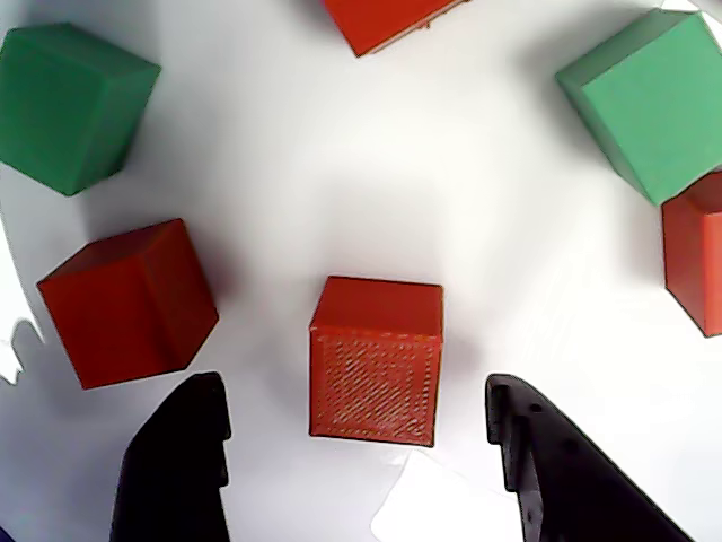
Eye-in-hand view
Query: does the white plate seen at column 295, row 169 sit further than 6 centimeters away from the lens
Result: yes
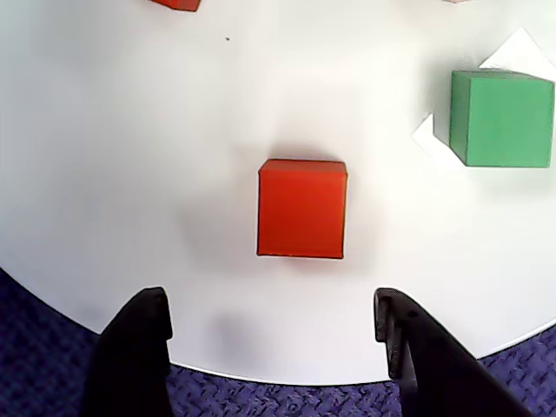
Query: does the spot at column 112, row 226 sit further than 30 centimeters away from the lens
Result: no
